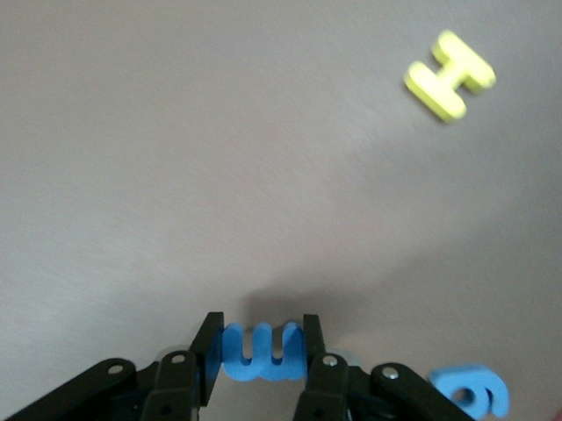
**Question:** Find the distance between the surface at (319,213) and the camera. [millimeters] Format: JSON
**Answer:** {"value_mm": 173}

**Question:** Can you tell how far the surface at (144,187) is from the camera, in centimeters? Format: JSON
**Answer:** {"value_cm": 17.7}

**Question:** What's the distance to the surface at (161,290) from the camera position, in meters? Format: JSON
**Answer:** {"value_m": 0.177}

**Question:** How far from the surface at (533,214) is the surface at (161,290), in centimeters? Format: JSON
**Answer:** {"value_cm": 19.2}

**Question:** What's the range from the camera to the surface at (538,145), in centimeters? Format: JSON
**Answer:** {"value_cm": 16.8}

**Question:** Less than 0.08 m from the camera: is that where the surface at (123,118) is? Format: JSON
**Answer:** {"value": false}

